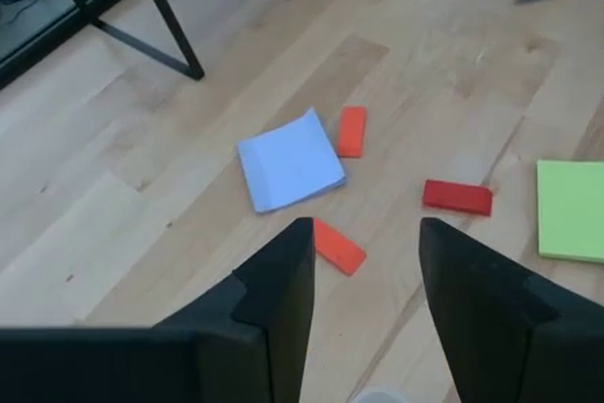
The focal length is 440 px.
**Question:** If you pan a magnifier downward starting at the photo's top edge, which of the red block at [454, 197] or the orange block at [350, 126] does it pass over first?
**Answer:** The orange block

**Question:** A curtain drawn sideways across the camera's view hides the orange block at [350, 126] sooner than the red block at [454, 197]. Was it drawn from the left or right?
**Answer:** Left

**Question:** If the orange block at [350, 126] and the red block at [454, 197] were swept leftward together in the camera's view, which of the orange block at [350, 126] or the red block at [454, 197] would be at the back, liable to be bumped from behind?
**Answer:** The red block

